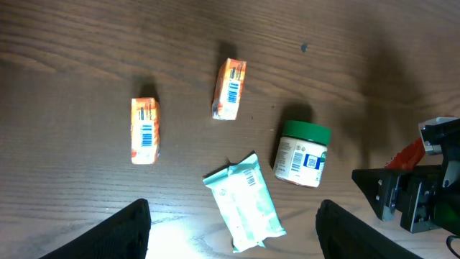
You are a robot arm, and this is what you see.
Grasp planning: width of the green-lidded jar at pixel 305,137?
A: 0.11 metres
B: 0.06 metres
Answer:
B
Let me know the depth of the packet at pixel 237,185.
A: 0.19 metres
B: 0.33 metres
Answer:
B
